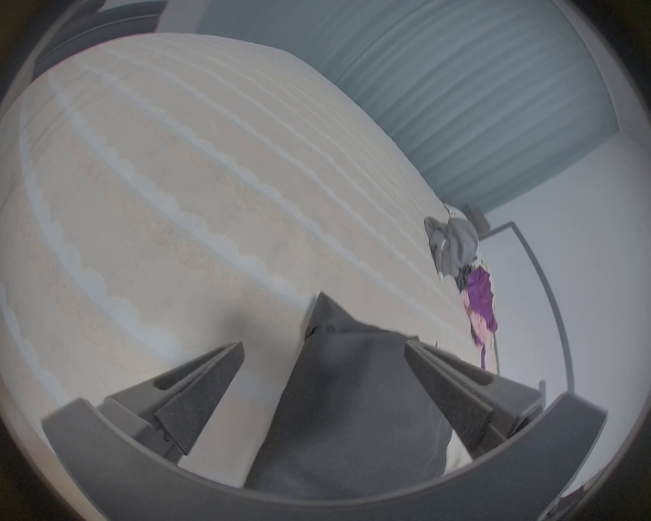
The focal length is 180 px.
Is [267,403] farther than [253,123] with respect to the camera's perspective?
No

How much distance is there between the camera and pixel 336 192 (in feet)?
0.792

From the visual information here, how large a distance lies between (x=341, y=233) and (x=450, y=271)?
33.7 centimetres

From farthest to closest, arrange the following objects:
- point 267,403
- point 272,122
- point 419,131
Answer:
point 419,131 > point 272,122 > point 267,403

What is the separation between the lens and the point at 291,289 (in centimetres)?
14.3

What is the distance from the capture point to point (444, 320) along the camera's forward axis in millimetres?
328

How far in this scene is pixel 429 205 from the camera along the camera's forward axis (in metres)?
0.696

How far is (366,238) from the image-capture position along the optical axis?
0.795 feet

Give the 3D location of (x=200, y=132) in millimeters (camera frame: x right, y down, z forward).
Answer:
(-132, -137, 138)

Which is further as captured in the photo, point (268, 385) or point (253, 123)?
point (253, 123)

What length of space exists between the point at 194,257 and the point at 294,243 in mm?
86

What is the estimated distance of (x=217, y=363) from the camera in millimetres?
63

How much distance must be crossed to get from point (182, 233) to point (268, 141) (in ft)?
0.547

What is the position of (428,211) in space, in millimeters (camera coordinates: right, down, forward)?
(399, -189, 607)

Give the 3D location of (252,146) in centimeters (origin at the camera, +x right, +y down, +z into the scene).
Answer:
(-8.5, -13.4, 17.6)

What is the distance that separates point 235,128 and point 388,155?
59.1 centimetres

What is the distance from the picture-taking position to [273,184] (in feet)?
0.571

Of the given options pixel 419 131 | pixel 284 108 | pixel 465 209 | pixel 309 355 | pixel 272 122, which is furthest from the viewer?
pixel 465 209

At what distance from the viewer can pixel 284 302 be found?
13.6 cm

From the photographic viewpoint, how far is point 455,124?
35.54 inches

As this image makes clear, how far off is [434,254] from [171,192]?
1.673 feet

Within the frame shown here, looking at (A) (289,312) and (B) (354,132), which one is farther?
(B) (354,132)

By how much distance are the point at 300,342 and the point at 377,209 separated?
0.262 meters
